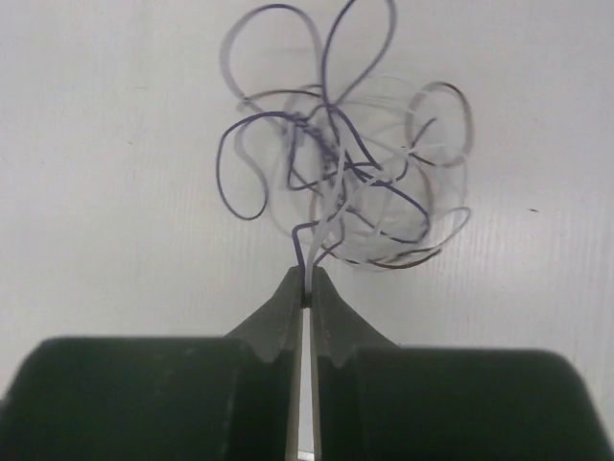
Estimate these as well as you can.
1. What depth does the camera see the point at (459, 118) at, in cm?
It's 26.4 cm away.
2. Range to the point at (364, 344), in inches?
About 3.2 in.
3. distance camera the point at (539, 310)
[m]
About 0.250 m from the camera.
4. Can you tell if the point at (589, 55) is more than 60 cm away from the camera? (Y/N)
N
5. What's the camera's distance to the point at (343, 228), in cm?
27.5 cm, roughly.
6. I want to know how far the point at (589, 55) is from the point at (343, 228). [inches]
Estimated: 7.9 in.
